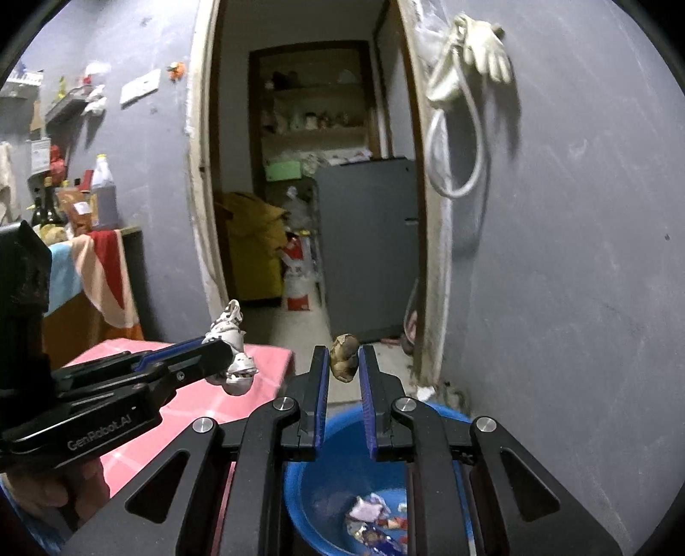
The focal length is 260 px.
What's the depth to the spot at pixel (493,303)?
0.668 metres.

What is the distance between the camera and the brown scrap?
0.120 metres.

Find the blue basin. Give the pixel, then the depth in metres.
(300,483), 0.265 metres

